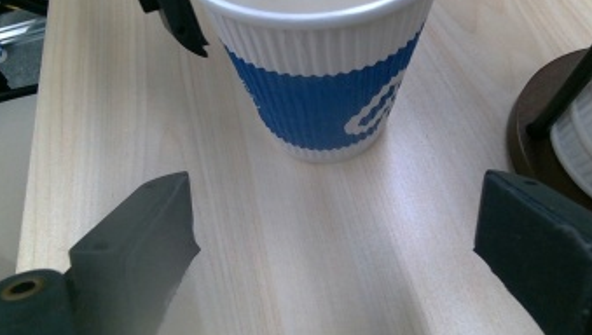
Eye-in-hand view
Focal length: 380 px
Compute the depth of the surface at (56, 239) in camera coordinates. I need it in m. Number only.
0.164

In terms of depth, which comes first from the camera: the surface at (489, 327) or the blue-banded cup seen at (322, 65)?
blue-banded cup seen at (322, 65)

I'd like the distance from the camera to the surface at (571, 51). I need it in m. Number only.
0.186

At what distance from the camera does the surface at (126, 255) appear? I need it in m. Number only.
0.065

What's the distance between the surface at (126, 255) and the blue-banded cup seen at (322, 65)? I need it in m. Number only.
0.067

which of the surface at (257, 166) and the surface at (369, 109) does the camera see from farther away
surface at (257, 166)

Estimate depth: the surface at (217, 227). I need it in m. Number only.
0.161

